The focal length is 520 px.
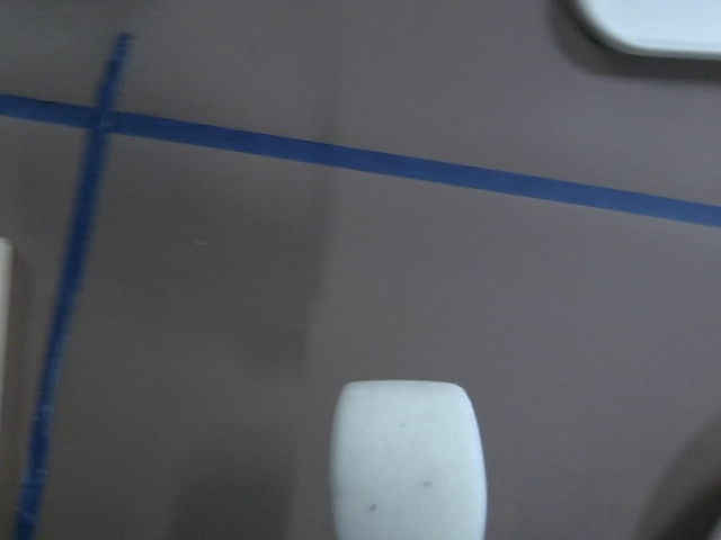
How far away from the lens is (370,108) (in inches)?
9.48

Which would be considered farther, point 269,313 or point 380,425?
point 269,313

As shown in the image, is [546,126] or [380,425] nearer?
[380,425]

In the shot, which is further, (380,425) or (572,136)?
(572,136)

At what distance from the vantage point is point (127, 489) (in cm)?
23.1

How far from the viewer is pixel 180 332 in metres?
0.234

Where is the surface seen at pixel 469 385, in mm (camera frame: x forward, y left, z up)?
(242, -50, -52)

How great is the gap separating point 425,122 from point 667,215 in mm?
124

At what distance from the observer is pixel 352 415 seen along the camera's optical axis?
12.3 centimetres

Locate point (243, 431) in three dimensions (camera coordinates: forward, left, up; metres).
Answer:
(0.235, 0.052, -0.071)

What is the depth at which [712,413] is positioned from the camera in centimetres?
25.0

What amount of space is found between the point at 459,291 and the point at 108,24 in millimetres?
198

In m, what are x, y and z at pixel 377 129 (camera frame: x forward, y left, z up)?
(0.241, -0.008, 0.066)

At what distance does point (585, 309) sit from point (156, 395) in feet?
0.656

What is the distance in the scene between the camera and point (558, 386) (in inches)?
9.64

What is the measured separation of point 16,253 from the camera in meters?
0.228

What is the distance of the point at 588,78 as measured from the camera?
9.70 inches

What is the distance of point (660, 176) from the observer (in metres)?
0.247

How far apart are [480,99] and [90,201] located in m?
0.183

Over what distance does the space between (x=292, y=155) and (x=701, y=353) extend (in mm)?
215

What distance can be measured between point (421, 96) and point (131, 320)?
16.6 centimetres
